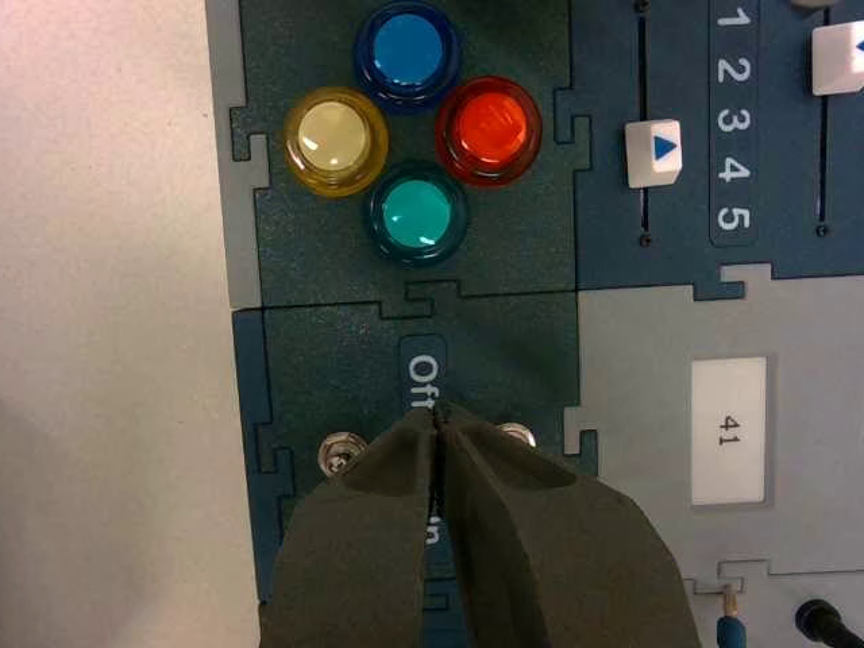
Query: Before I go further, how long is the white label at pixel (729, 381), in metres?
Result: 0.05 m.
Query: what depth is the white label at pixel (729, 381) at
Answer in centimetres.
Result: Roughly 19 cm from the viewpoint.
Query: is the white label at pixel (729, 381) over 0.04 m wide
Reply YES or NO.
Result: NO
